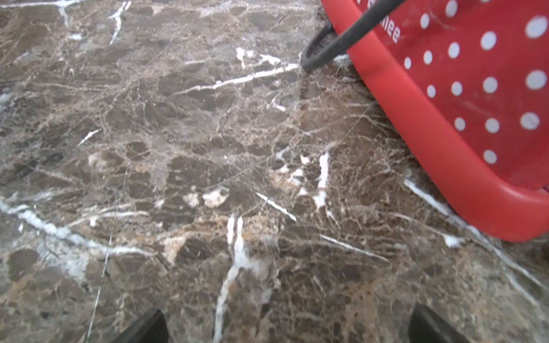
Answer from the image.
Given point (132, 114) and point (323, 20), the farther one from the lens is point (323, 20).
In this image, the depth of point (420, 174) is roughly 0.160 meters.
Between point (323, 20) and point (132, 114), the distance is 0.195 meters.
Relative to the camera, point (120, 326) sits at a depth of 0.128 meters.
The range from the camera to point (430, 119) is 0.138 meters.
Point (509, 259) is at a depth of 0.131 meters.
